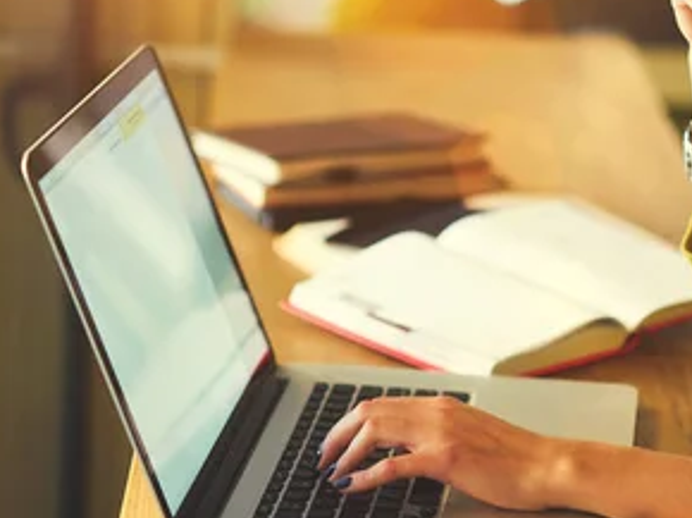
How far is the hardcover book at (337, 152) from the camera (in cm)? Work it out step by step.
Edges: (200, 158), (482, 134)
True size ≈ 30.7 cm
Size in pixels = √((482 - 200)² + (158 - 134)²) = 283 px
Focal length ≈ 1720 px
Distance = focal length · true size / size in pixels = 1720 · 30.7 / 283 = 186.6 cm
